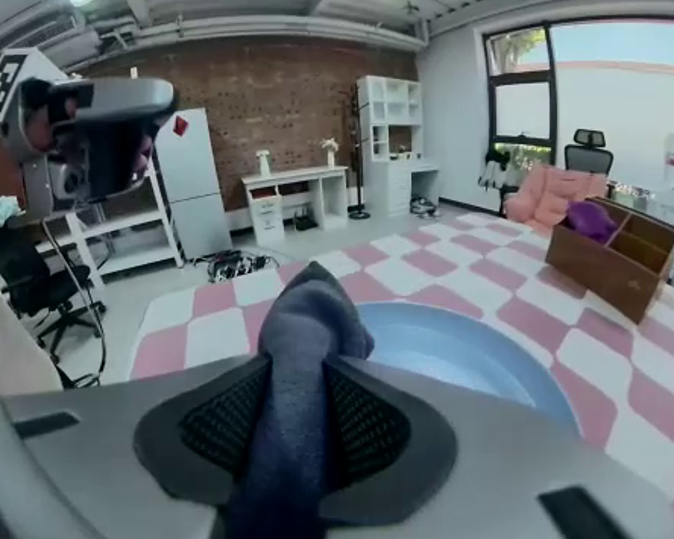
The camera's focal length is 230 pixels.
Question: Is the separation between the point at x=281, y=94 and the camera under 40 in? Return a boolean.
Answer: False

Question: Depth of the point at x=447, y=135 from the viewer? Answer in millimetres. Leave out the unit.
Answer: 3038

